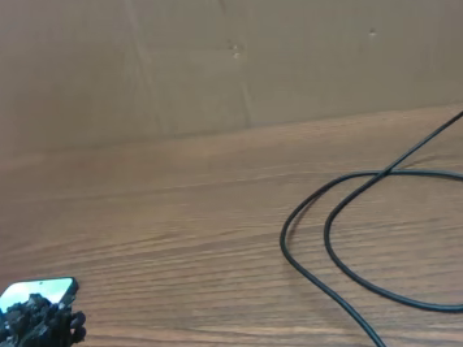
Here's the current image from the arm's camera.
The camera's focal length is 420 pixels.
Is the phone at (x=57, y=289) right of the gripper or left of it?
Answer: left
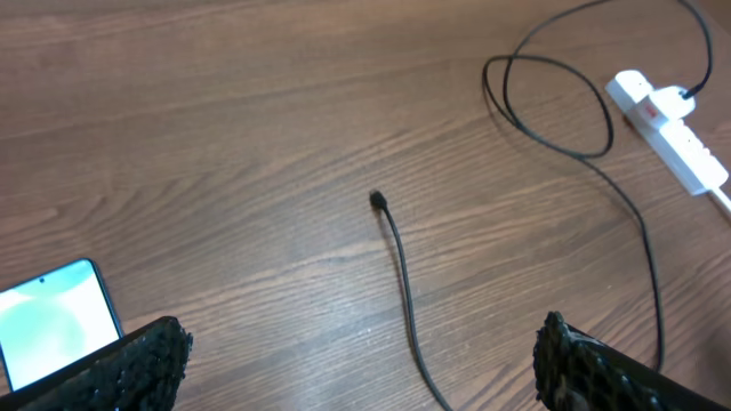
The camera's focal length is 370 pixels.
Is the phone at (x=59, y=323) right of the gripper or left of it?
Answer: left
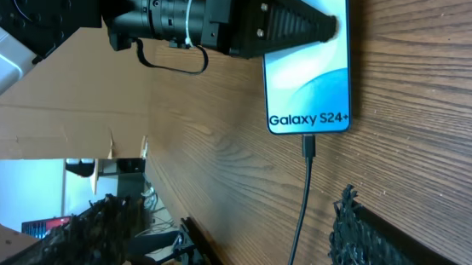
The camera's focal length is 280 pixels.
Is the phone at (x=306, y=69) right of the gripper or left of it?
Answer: right
